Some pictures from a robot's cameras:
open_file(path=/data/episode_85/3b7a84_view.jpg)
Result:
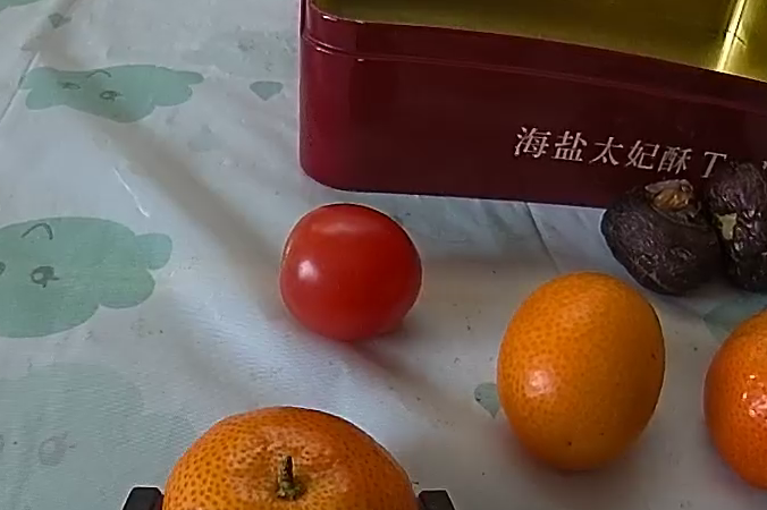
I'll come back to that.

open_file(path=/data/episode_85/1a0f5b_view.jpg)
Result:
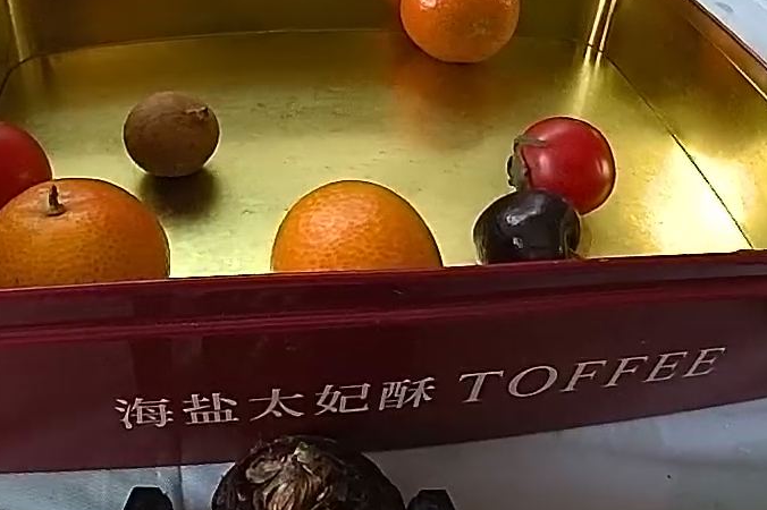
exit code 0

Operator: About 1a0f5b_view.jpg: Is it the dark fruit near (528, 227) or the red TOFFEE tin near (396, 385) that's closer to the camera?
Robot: red TOFFEE tin
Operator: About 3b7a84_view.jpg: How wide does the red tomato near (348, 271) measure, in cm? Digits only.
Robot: 3.1
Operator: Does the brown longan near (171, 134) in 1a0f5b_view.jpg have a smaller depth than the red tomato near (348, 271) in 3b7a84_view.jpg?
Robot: No
